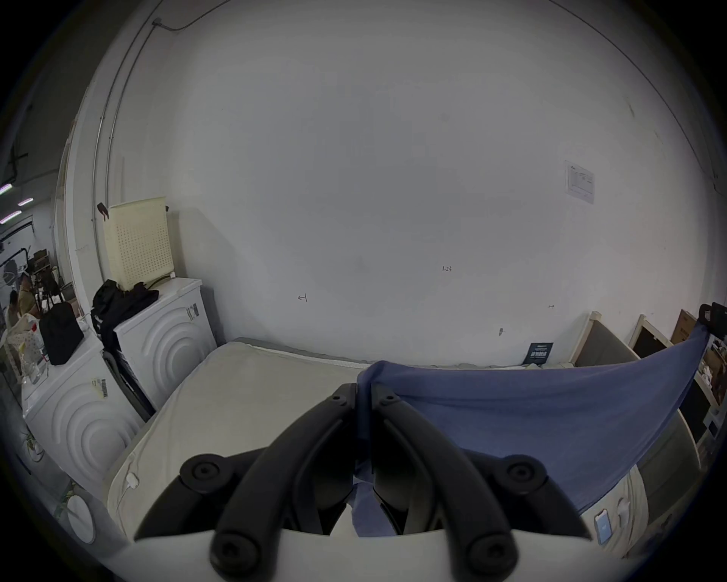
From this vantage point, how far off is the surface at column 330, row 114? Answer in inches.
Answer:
About 25.0 inches.
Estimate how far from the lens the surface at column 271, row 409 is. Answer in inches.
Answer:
About 26.2 inches.
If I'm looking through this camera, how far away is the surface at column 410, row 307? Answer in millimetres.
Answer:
About 924 millimetres.
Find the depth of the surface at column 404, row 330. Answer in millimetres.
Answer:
About 966 millimetres.
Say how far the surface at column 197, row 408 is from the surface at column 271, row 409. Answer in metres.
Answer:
About 0.320 metres.
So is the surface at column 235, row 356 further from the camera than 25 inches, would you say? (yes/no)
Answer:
Yes.
